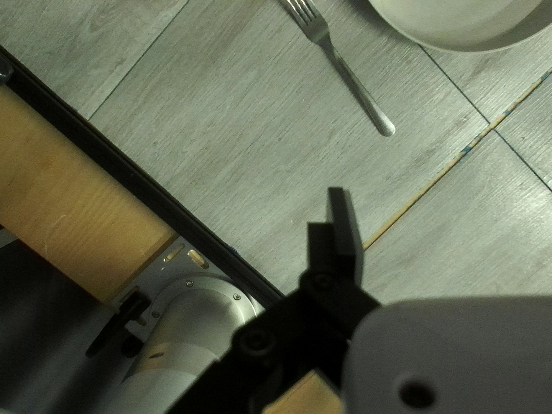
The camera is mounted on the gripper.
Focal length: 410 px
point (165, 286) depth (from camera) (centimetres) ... 48.8
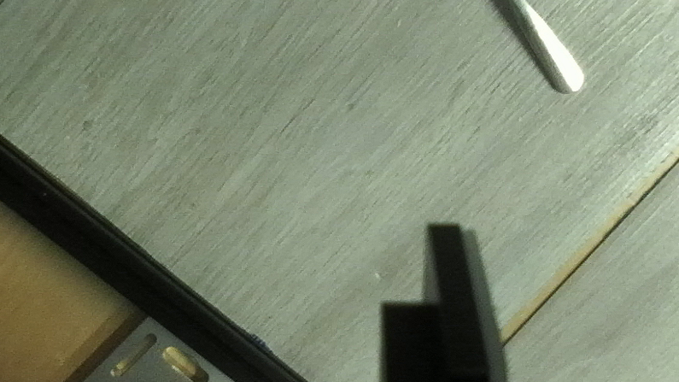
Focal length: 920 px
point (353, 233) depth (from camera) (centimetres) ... 49.0
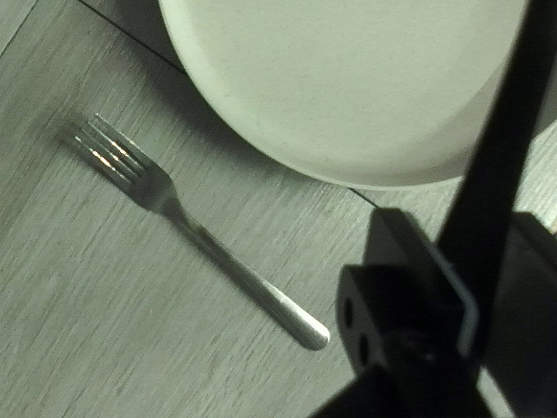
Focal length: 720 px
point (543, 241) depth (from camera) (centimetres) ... 14.7
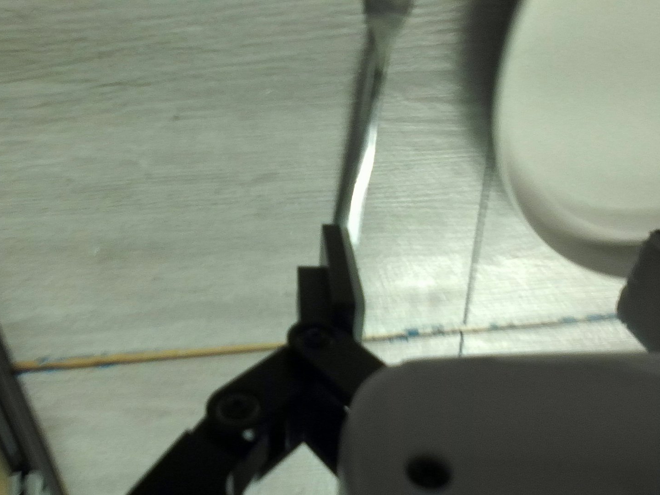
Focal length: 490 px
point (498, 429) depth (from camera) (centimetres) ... 7.2
